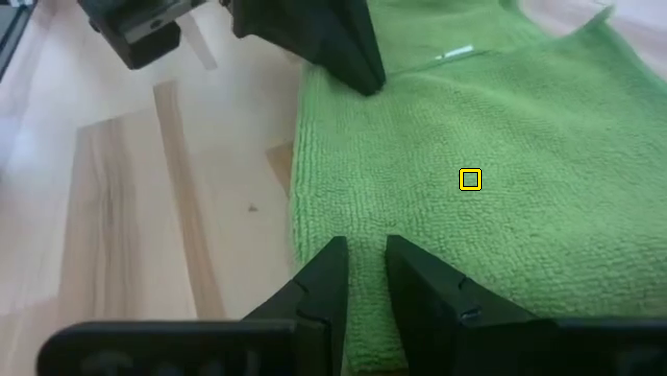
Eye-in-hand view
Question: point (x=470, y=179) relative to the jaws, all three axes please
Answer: 4.0 centimetres right, 1.4 centimetres up, 2.6 centimetres forward

